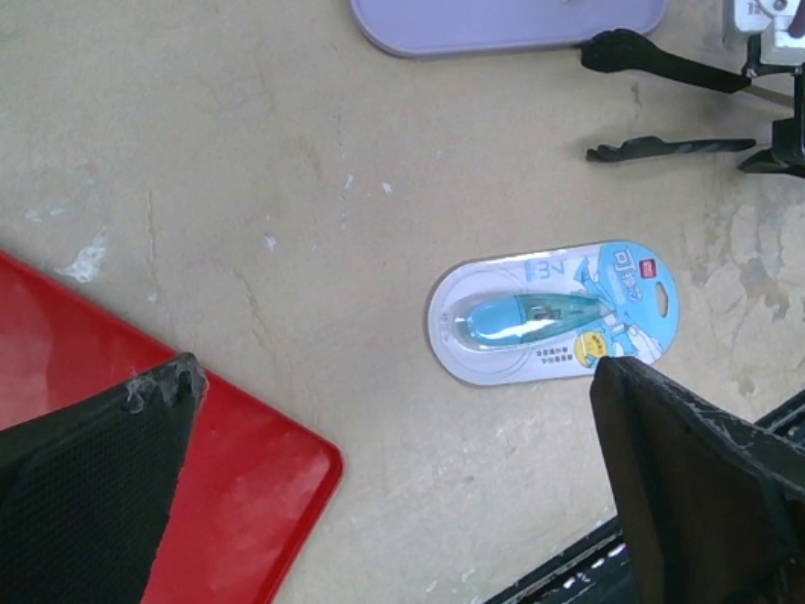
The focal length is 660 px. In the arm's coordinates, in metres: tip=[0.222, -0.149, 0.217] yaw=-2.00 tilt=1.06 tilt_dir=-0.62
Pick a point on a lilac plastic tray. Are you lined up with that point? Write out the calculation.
Lilac plastic tray: pixel (446, 0)
Where the gripper would land if lowered straight down: (302, 381)
Offset right in the picture ~ 0.074 m
Offset up in the picture ~ 0.226 m
Picture right, in the arm's axes = (cos(yaw), sin(yaw)) = (cos(-2.00), sin(-2.00)) = (-0.416, -0.909)
Picture up, in the arm's axes = (-sin(yaw), cos(yaw)) = (0.909, -0.416)
Move = offset right * picture right + offset up * picture up = 0.074 * (-0.416, -0.909) + 0.226 * (0.909, -0.416) = (0.175, -0.161) m
Goal = tip + move = (0.222, -0.149) + (0.175, -0.161) = (0.397, -0.310) m
Length of the move = sqrt(0.175**2 + (-0.161)**2) = 0.238 m
Lined up (within 0.02 m)? 0.238 >= 0.02, so no
